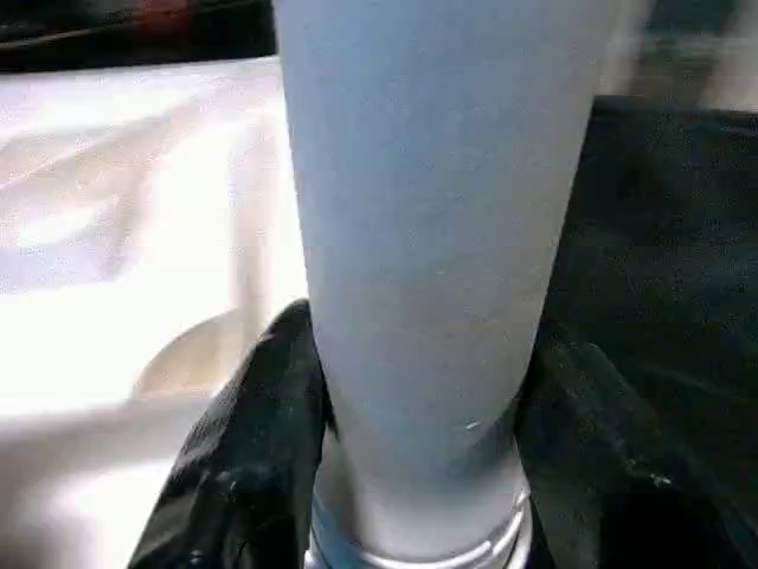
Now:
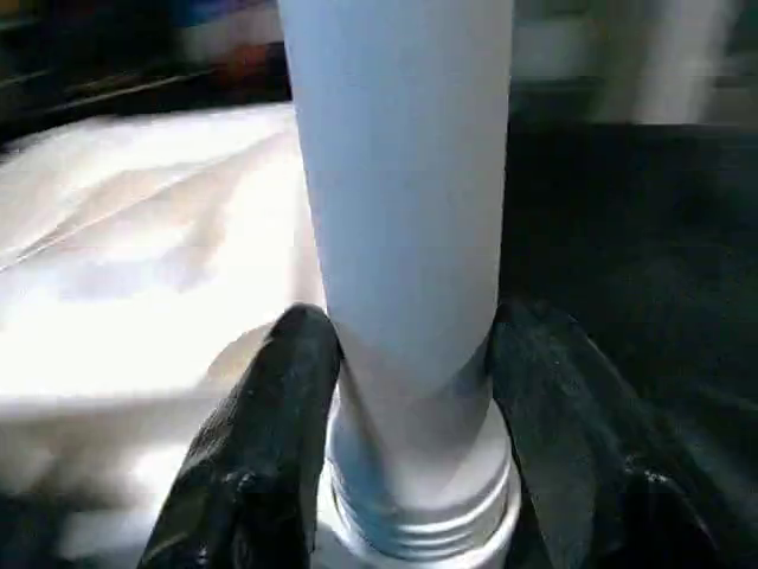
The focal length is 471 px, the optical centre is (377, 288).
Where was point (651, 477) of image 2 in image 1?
on the gripper
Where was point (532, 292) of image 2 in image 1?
hidden
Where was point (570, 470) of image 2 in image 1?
on the gripper
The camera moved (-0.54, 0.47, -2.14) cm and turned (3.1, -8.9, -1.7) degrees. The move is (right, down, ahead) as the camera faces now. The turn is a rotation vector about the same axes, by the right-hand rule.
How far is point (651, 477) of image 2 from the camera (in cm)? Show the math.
Match in image 1: it moves with the camera, so can't triangulate
Depth by eye ≈ 4.7 cm
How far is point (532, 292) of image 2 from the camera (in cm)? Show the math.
Match in image 1: hidden, so can't triangulate
Depth by eye ≈ 25.8 cm
